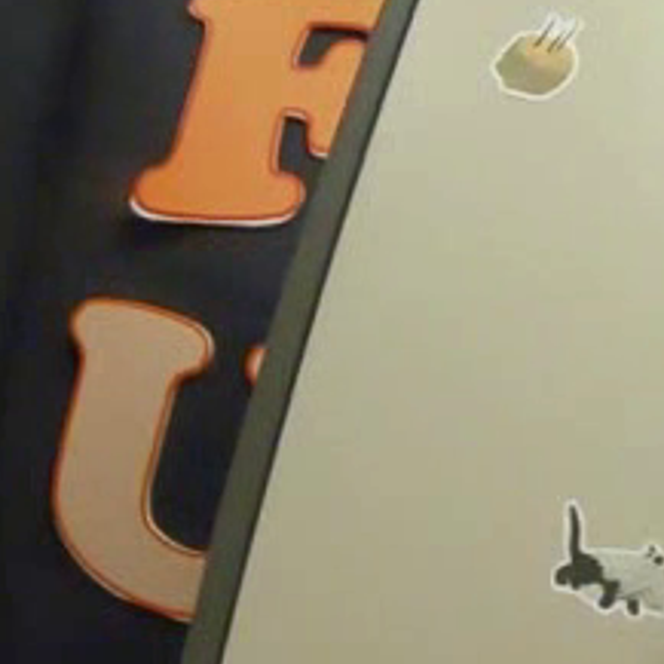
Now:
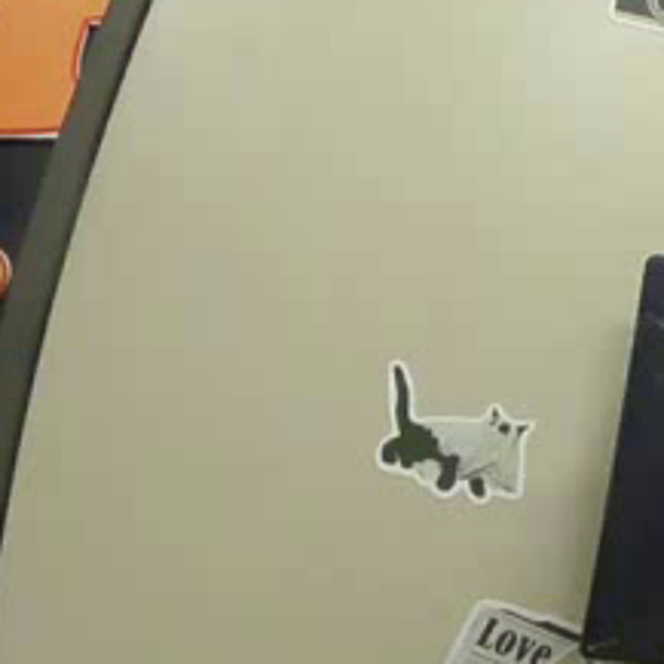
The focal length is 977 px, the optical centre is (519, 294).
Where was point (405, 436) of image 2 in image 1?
[575, 563]
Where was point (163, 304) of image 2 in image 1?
[375, 444]
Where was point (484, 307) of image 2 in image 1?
[647, 457]
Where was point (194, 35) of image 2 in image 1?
[398, 212]
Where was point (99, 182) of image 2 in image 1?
[322, 327]
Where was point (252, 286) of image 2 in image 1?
[451, 432]
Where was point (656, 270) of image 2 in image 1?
out of view
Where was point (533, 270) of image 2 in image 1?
out of view
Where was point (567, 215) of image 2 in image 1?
out of view
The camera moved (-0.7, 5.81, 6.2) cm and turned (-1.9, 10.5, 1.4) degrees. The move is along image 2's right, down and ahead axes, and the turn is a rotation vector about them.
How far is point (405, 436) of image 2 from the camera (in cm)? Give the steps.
Same point in image 1: (575, 563)
Lens distortion: too large to triangulate
Depth ≈ 33.4 cm
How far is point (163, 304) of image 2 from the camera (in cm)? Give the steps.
Same point in image 1: (375, 444)
Lens distortion: too large to triangulate
Depth ≈ 33.6 cm
